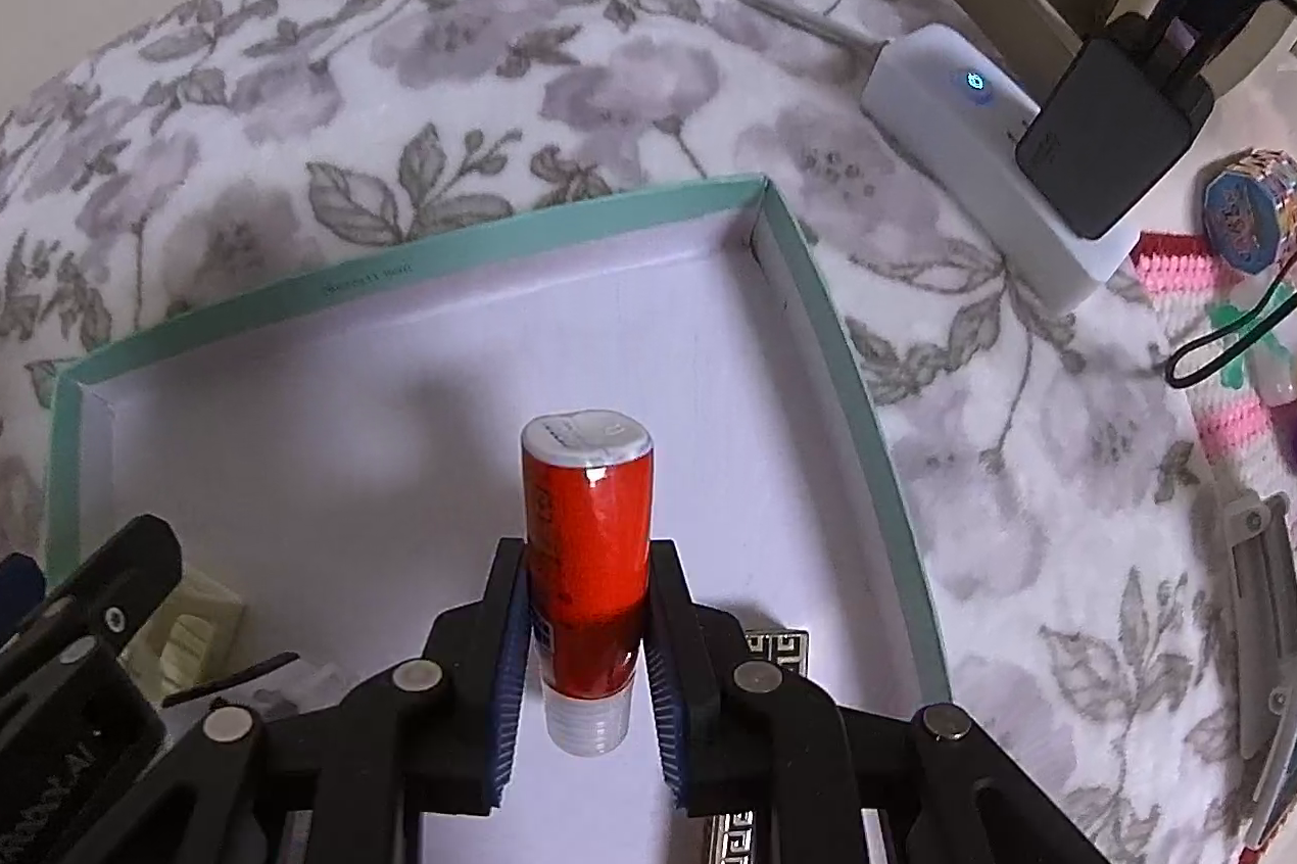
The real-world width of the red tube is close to 0.019 m.
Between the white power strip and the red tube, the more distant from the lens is the white power strip.
